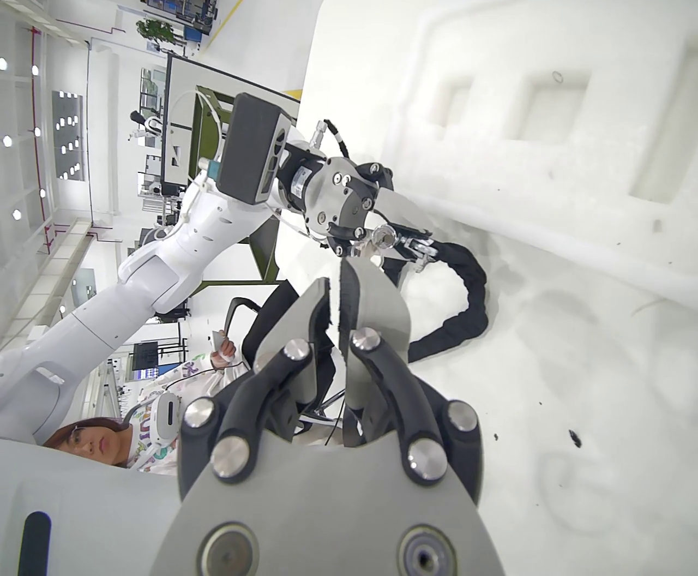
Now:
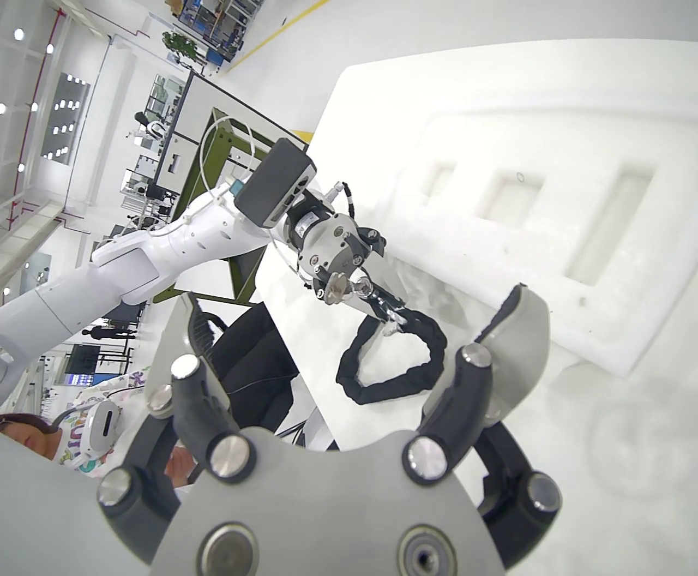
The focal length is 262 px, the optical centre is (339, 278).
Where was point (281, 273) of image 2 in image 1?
[301, 244]
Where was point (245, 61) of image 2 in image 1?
[223, 30]
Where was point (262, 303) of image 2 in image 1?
[286, 280]
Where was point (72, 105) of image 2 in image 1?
[71, 120]
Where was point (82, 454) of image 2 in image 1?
[153, 444]
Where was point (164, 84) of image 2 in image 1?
[151, 77]
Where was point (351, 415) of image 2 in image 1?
hidden
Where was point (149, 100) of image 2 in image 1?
[141, 97]
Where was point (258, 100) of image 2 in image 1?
[245, 68]
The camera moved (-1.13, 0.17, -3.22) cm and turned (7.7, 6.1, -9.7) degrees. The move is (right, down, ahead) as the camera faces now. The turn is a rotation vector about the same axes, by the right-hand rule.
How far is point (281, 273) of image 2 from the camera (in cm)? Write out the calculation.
In image 1: (301, 244)
Lens distortion: small
Without the rotation = (301, 244) rotated by (-7.7, -6.1, 9.7) degrees = (276, 271)
Parallax in x = 276 − 281 = -5 px, too small to triangulate
Depth ≈ 63.7 cm
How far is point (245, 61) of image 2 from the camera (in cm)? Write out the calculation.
In image 1: (223, 30)
Lens distortion: too large to triangulate
Depth ≈ 424.6 cm
